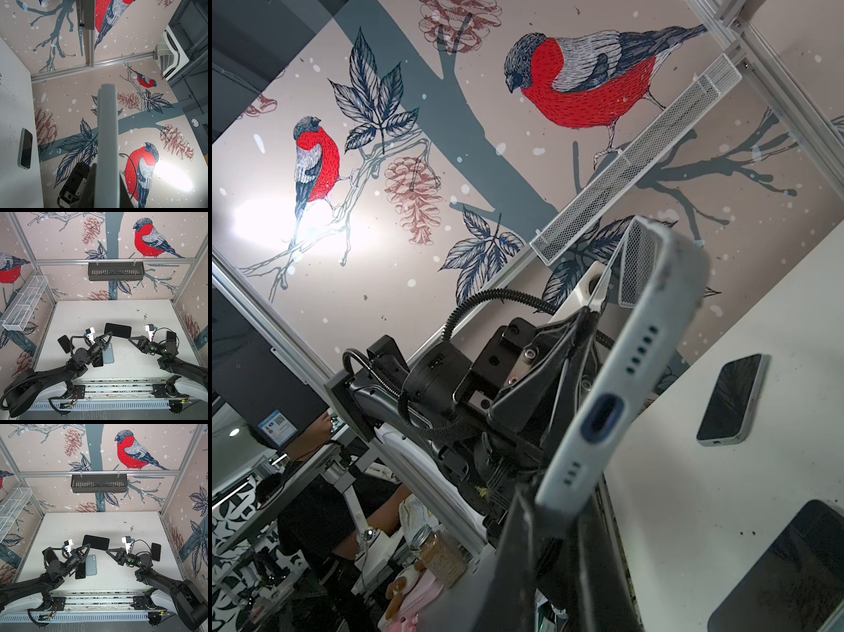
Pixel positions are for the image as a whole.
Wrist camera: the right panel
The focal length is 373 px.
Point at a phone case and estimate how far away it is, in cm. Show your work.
Position in the image: (603, 423)
Edges: (576, 516), (677, 234)
Apparent size = √((677 - 576)² + (516 - 234)²) = 300 px
Physical size ≈ 6.2 cm
Depth = focal length × physical size / apparent size = 373 × 6.2 / 300 = 7.7 cm
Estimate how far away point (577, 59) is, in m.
0.730
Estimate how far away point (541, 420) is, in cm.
21.7
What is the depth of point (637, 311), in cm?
7.6
